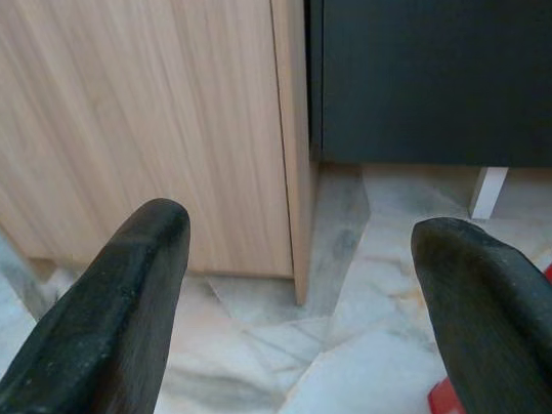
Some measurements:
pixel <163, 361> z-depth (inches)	3.3
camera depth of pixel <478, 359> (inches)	3.0
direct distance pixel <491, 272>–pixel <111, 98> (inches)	20.8
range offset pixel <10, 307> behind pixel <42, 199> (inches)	5.7
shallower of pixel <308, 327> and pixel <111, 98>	pixel <111, 98>
